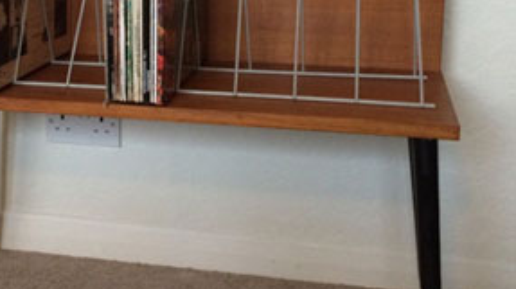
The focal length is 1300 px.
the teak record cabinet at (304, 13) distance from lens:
1.91 meters
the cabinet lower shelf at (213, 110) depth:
1.64 meters
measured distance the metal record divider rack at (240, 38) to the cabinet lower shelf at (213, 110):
0.30 meters
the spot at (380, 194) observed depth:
1.98 meters
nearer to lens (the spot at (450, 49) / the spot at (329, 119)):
the spot at (329, 119)
